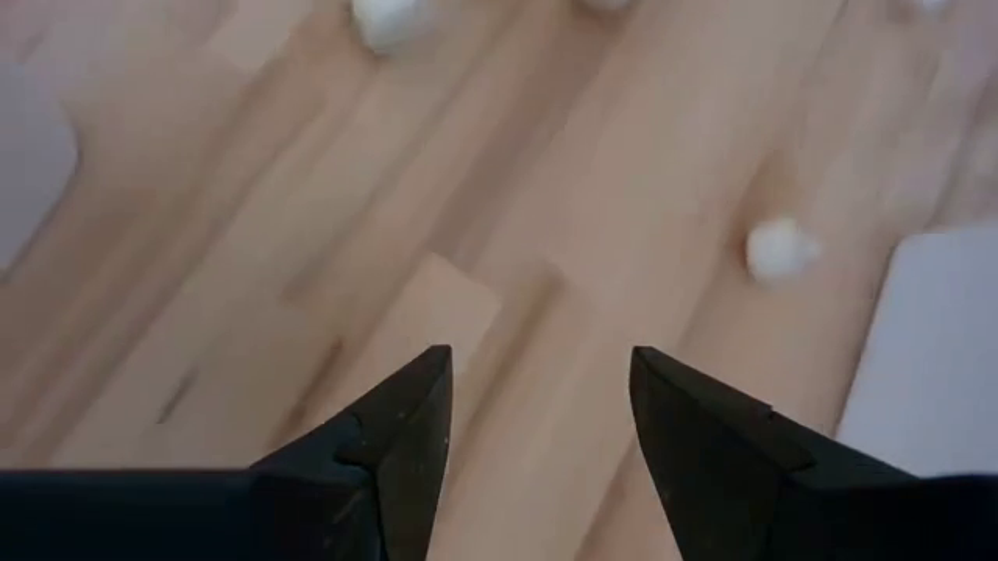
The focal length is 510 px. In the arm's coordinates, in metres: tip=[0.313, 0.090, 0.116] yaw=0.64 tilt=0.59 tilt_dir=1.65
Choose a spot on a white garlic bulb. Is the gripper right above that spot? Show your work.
White garlic bulb: pixel (782, 248)
Where the gripper would land: (436, 365)
Offset right in the picture ≈ 0.186 m
Offset up in the picture ≈ 0.061 m
Picture right, in the arm's axes = (cos(yaw), sin(yaw)) = (cos(0.64), sin(0.64)) = (0.802, 0.597)
Picture up, in the arm's axes = (-sin(yaw), cos(yaw)) = (-0.597, 0.802)
Move = offset right · picture right + offset up · picture up = 0.186 · (0.802, 0.597) + 0.061 · (-0.597, 0.802) = (0.113, 0.160) m
New position = tip + move = (0.313, 0.090) + (0.113, 0.160) = (0.426, 0.250) m
Distance to move = √(0.113² + 0.160²) = 0.196 m
Lined up (within 0.02 m)? 0.196 ≥ 0.02, so no
